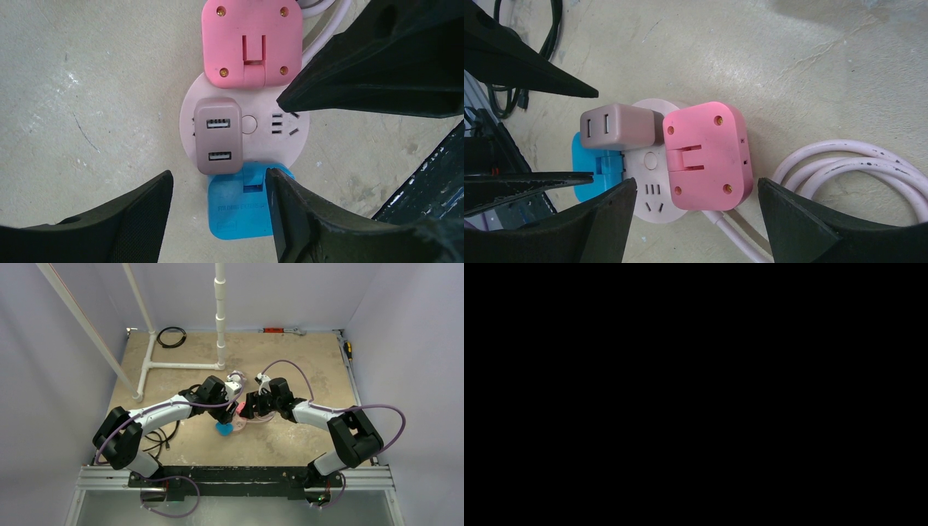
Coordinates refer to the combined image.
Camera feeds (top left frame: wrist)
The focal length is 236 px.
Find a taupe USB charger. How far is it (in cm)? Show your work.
Position in the image: (218, 136)
Opposite edges: (194, 136), (242, 135)
Size in pixels = √((242 - 194)² + (136 - 135)²) = 48 px
Real size ≈ 2.5 cm
Distance = focal length × real size / size in pixels = 236 × 2.5 / 48 = 12.3 cm
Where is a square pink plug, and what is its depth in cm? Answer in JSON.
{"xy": [252, 44], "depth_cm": 14.7}
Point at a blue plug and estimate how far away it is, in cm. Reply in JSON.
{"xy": [241, 210], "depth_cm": 17.0}
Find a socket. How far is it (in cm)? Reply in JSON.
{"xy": [257, 123], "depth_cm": 17.6}
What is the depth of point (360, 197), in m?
0.245
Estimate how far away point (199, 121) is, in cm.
12.3
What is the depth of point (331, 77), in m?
0.099
